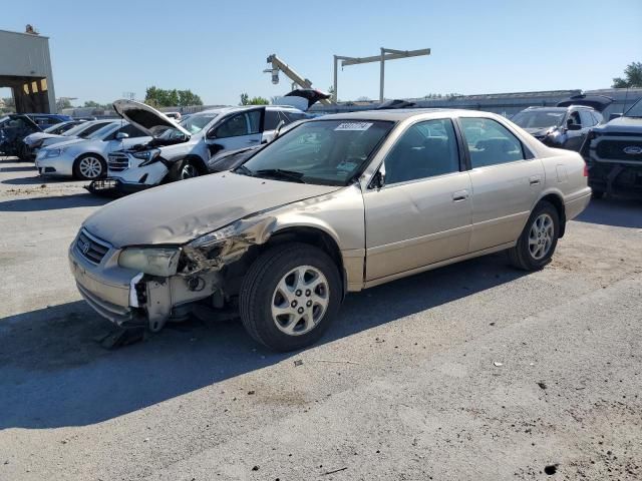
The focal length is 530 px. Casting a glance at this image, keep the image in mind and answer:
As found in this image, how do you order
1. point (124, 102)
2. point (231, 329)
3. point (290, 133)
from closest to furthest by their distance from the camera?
1. point (231, 329)
2. point (290, 133)
3. point (124, 102)

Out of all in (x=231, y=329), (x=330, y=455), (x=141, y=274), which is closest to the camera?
(x=330, y=455)

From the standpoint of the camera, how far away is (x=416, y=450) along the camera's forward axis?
8.85 ft

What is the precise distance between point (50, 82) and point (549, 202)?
3519 centimetres

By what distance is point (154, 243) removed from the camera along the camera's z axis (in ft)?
11.2

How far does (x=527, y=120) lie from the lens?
505 inches

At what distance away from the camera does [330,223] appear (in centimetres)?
379

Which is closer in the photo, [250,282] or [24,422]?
[24,422]

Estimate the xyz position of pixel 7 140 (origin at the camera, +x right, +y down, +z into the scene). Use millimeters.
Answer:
(-11845, -3771, 20156)

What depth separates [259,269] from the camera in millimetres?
3549

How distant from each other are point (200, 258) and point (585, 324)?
3.05 metres

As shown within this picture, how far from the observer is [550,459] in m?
2.62

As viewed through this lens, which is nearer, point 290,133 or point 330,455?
point 330,455

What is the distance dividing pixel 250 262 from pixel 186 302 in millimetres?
528

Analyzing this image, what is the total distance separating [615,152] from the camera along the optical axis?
366 inches

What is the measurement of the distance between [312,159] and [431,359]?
199cm

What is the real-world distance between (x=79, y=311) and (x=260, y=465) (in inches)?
108

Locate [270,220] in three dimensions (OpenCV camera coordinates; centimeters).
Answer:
(-34, -13, 354)

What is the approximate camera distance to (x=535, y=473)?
2.53 meters

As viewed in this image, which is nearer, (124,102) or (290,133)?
(290,133)

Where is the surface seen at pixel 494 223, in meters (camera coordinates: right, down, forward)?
(1.59, -0.15, 4.91)

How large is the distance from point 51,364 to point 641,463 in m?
3.60

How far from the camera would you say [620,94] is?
706 inches
